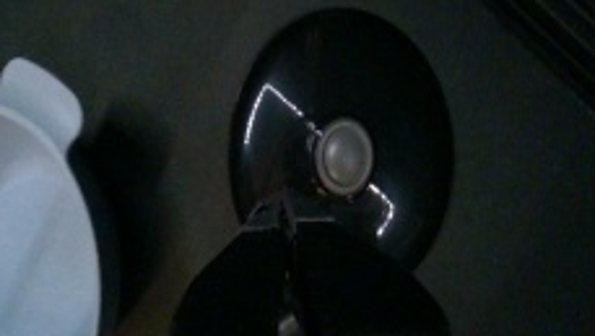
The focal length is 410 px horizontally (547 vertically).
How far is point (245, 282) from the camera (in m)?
0.088
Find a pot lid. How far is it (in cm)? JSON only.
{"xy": [347, 149], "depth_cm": 19.9}
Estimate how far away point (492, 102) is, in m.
0.211
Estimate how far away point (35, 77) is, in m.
0.171
